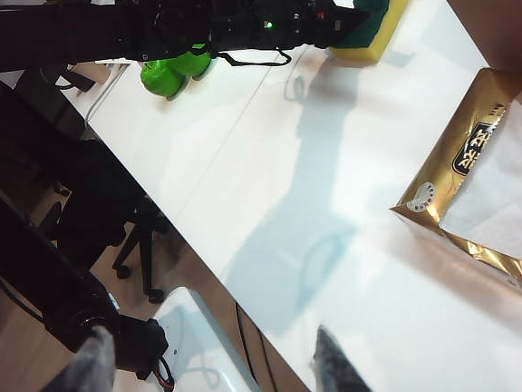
How far in front of the end effector tip, along its axis, is the tissue pack @ (468, 182)?
about 178 millimetres
Need the left-right offset of the tissue pack @ (468, 182) wrt the fingertips.
right 150 millimetres
